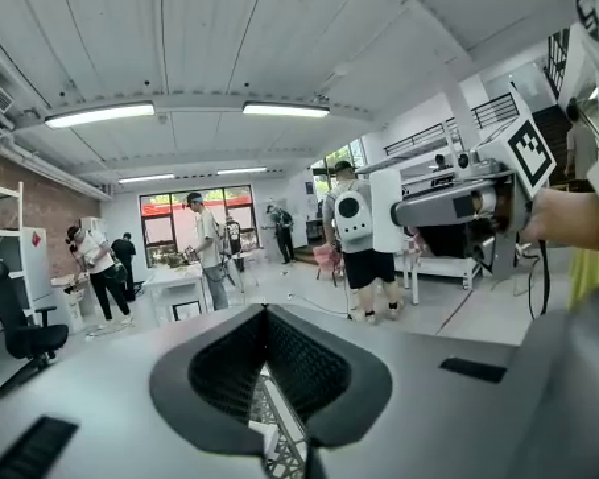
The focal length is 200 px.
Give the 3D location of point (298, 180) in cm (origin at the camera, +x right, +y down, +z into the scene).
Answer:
(0.4, -167.9, 548.8)

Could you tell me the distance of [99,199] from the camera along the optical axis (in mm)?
3588

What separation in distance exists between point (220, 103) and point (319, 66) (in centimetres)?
125.8

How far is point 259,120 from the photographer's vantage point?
9.050 feet

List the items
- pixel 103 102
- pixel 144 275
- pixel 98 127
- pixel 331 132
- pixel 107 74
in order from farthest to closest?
1. pixel 144 275
2. pixel 331 132
3. pixel 98 127
4. pixel 103 102
5. pixel 107 74

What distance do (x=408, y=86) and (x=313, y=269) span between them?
12.448 ft

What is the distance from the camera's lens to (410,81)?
2263 millimetres

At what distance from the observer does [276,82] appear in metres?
1.933

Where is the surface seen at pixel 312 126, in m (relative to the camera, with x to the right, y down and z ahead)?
(0.285, -2.088, 3.332)

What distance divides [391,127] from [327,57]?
7637 mm

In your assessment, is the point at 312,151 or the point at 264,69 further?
the point at 312,151

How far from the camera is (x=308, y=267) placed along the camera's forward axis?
15.132ft

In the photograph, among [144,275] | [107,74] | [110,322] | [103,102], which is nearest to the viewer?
[107,74]

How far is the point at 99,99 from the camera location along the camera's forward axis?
3.837ft

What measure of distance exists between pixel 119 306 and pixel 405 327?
369.8 cm

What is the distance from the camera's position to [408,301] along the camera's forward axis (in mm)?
2284

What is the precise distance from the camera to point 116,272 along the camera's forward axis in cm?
220.3

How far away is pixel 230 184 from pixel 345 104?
356.7 cm

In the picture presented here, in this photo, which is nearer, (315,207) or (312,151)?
(312,151)

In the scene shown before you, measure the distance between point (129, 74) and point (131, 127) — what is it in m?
1.096

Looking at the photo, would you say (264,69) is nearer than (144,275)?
Yes

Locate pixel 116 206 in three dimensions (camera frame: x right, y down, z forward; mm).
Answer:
(-4776, -704, 3887)

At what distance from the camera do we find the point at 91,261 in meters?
1.866
